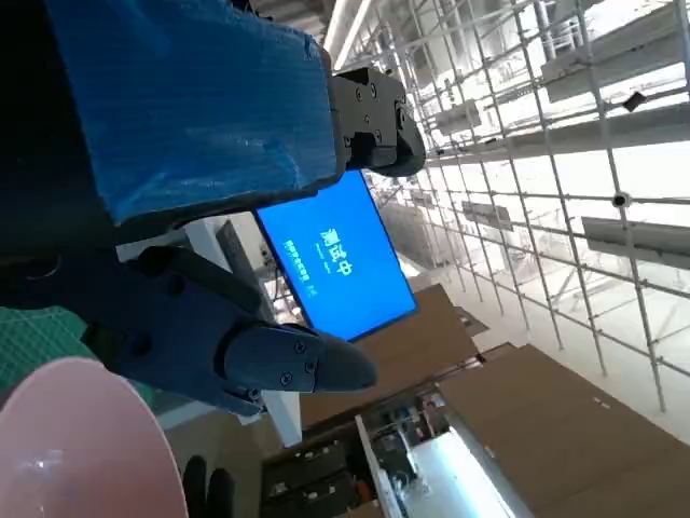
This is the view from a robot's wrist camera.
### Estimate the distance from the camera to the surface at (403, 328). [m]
~2.96 meters.

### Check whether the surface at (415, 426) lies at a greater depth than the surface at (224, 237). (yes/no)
Yes.

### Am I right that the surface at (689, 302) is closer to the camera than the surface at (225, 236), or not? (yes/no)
No.

